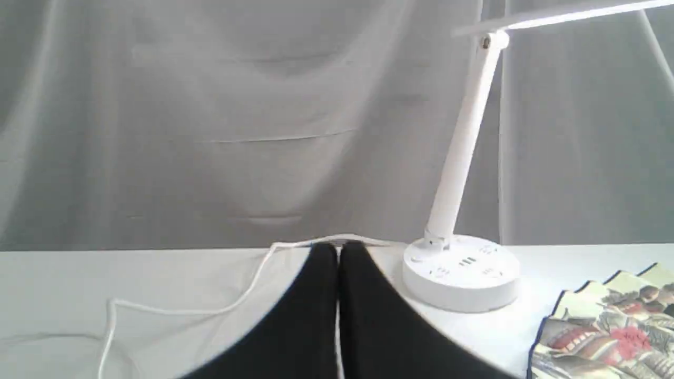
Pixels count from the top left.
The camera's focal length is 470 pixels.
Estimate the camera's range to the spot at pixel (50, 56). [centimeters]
147.3 cm
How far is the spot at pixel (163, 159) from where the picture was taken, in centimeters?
152.8 cm
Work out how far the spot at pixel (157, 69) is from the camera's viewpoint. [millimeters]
1469 mm
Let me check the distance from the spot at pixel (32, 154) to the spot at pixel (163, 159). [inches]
16.5 in
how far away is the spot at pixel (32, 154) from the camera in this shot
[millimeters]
1535 mm
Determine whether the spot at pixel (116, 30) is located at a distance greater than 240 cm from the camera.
No
